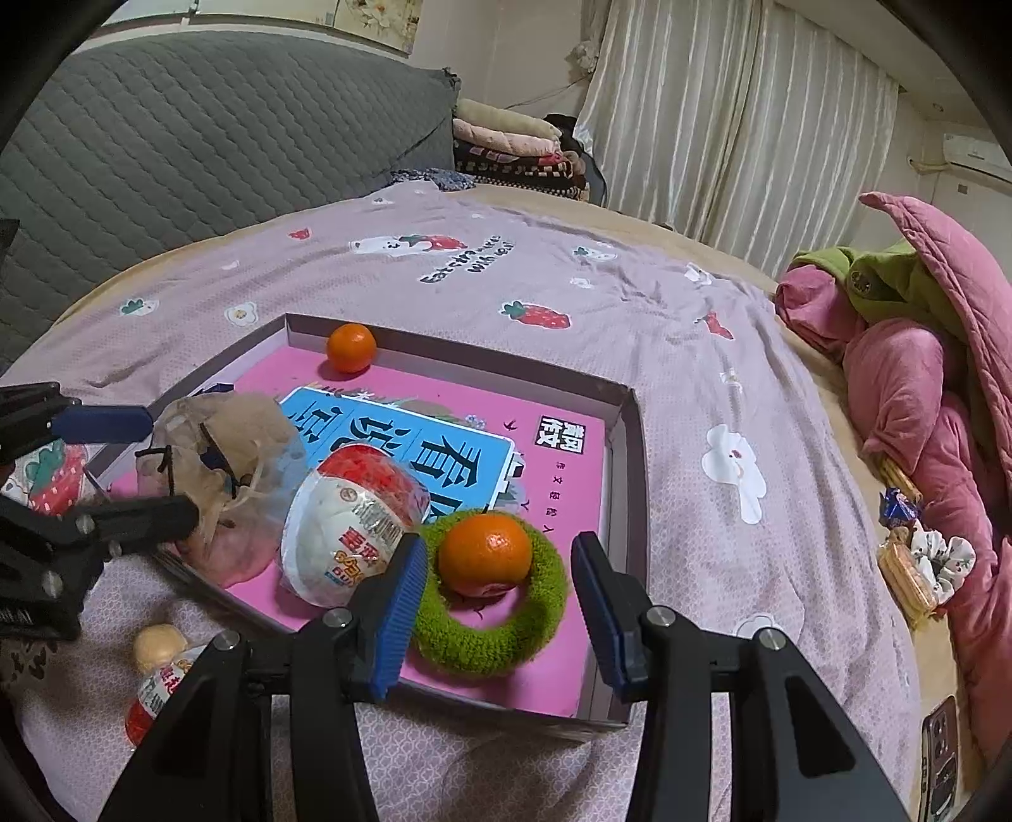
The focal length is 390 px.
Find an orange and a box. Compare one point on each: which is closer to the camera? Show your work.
Orange: pixel (484, 554), depth: about 14.2 cm
Box: pixel (623, 456), depth: about 23.5 cm
Compare the depths: 14.2 < 23.5
Answer: orange
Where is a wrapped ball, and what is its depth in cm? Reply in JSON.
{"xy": [351, 519], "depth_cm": 12.9}
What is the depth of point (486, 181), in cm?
155.8
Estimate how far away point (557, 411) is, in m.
0.277
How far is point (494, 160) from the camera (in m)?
1.471
